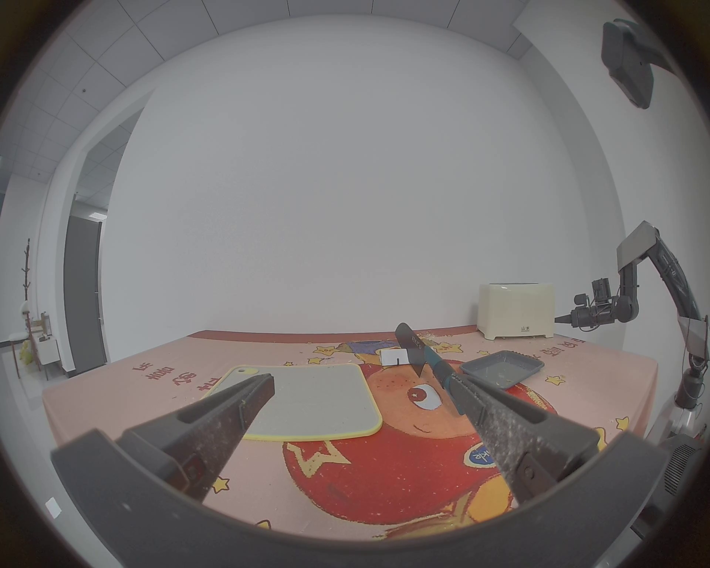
[request] Along the viewing direction, how far away is the surface at (296,248) in mm?
[reply] 628
[request] I'd like the distance from the camera to the surface at (384,217). I need it in mm.
[reply] 642
[request] Depth of the surface at (272,158) from the viewer in mm?
[reply] 620
[request] what depth is the surface at (514,227) at
I need it in mm.
[reply] 669
[request] How far is the surface at (453,157) from where the picture was taken in mm?
[reply] 650
